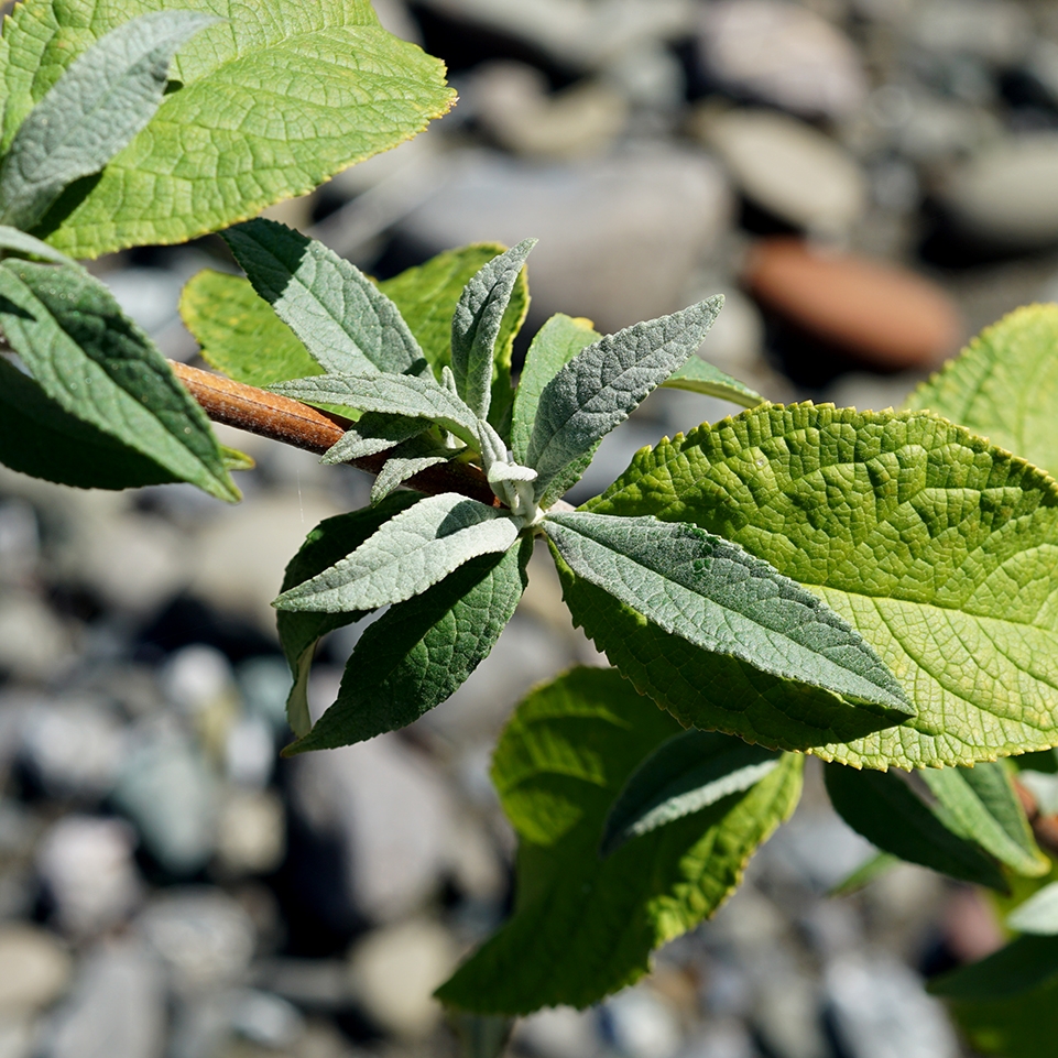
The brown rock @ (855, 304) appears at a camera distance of 0.806 m.
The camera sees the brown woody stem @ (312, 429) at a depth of 0.284 m.
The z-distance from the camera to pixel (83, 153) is 0.277 m.
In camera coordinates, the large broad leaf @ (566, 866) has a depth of 0.330 m.
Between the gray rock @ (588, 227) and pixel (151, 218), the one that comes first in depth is pixel (151, 218).
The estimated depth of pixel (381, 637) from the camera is 0.281 m.
